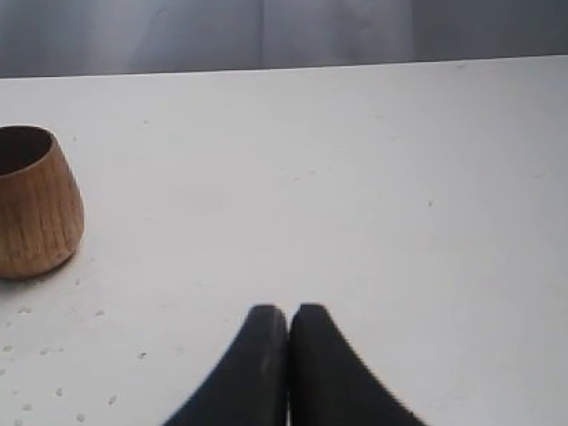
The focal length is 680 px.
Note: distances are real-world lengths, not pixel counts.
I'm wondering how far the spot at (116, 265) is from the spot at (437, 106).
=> About 32.0 cm.
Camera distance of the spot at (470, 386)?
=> About 34.1 cm.
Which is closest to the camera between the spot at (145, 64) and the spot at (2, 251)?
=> The spot at (2, 251).
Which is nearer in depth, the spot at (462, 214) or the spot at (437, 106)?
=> The spot at (462, 214).
